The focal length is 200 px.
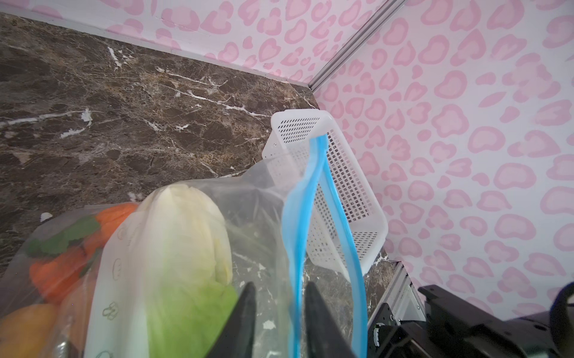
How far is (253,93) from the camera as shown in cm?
56.3

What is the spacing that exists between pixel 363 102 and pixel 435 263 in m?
0.58

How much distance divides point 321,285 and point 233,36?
0.60 meters

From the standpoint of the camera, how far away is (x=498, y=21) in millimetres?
492

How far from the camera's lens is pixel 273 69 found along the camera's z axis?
26.37 inches

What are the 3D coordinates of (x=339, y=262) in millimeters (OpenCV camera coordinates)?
(109, 143, 368)

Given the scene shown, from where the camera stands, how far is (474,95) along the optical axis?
0.54 meters

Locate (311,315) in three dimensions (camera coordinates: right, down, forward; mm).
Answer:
(12, 47, 73)

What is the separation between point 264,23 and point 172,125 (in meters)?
0.35

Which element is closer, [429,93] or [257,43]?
[257,43]

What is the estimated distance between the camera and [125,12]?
37.3cm

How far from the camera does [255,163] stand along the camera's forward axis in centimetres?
47.1

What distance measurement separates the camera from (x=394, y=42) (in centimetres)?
64.4

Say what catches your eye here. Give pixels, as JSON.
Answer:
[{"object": "zipper", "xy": [295, 223]}]

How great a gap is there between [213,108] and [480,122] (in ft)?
2.30

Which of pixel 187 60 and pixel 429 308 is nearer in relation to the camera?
pixel 429 308

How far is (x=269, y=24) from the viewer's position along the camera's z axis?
52.4cm

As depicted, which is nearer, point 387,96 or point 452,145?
point 452,145
